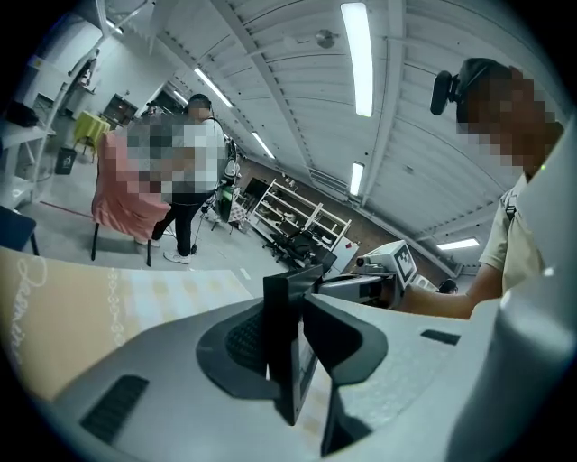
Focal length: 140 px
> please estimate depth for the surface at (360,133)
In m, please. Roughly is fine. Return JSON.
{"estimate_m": 1.89}
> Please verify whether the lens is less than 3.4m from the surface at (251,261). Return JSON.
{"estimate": true}
